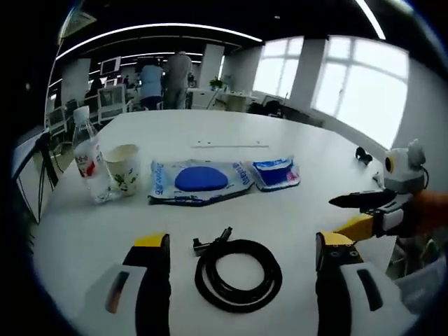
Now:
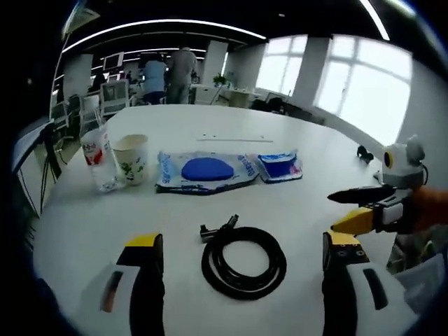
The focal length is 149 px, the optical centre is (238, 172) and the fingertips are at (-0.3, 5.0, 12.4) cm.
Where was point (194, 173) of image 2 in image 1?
[187, 183]
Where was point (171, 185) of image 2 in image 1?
[164, 196]
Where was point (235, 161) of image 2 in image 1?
[230, 169]
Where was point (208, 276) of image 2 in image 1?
[201, 289]
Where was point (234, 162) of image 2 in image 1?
[229, 170]
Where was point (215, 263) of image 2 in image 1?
[209, 276]
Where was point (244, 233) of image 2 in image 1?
[238, 246]
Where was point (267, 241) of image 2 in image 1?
[262, 254]
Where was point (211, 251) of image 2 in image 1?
[204, 264]
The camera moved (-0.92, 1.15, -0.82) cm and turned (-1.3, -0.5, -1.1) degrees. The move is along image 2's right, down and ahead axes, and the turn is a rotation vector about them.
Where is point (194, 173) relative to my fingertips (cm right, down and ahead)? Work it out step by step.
In image 1: (187, 183)
Lens distortion: small
Corrected for the turn = (187, 183) rotated by (1.3, 0.5, 1.1) degrees = (188, 179)
Parallax in x = 188 − 194 = -6 px, too small to triangulate
Depth ≈ 28.8 cm
Right of the camera ≈ -8.8 cm
Down from the camera ≈ 0.1 cm
Offset = (right, down, depth) − fingertips = (-8.8, 0.1, 28.8) − (-0.3, 5.0, 12.4) = (-8.5, -4.9, 16.4) cm
If I closed now, would that point be between the fingertips? no
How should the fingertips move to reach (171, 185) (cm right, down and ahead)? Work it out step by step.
In image 1: (164, 196)
Lens distortion: small
Corrected for the turn = (164, 196) rotated by (1.3, 0.5, 1.1) degrees = (165, 191)
Parallax in x = 165 − 171 = -6 px, too small to triangulate
Depth ≈ 25.1 cm
Right of the camera ≈ -12.1 cm
Down from the camera ≈ 2.2 cm
Offset = (right, down, depth) − fingertips = (-12.1, 2.2, 25.1) − (-0.3, 5.0, 12.4) = (-11.8, -2.8, 12.7) cm
If I closed now, would that point be between the fingertips? no
